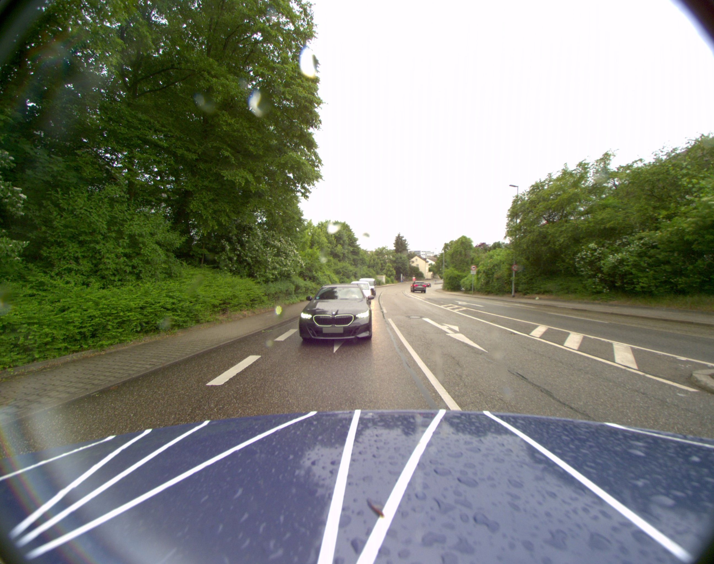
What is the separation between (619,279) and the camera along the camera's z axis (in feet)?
45.2

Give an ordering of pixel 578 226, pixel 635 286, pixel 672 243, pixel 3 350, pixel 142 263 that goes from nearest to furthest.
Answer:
pixel 3 350 → pixel 142 263 → pixel 672 243 → pixel 635 286 → pixel 578 226

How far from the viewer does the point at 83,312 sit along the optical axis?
492 centimetres

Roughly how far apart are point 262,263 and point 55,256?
738 cm

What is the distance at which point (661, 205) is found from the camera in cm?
1267

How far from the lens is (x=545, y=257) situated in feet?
60.0

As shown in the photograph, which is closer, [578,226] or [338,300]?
[338,300]

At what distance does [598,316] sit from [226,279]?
17.1 metres

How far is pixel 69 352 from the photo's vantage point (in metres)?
4.93

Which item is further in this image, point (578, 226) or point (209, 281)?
point (578, 226)

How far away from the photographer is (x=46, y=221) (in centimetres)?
604

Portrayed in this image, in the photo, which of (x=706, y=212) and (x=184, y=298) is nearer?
(x=184, y=298)

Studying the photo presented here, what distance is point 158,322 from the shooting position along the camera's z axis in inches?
255

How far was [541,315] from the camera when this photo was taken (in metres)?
12.1

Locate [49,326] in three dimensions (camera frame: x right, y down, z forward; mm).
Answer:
(-5589, 748, 4531)

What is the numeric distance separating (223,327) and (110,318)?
3393 mm

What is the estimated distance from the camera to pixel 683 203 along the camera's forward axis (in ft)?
38.4

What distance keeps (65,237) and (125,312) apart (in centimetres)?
206

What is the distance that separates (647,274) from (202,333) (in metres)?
20.0

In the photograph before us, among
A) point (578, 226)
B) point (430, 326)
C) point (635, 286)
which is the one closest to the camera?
point (430, 326)

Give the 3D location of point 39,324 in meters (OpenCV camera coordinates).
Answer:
(-5.60, 0.70, 4.41)

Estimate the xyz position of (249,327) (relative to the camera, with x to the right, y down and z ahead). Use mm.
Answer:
(-3786, 1494, 8760)

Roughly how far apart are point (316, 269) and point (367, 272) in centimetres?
3412
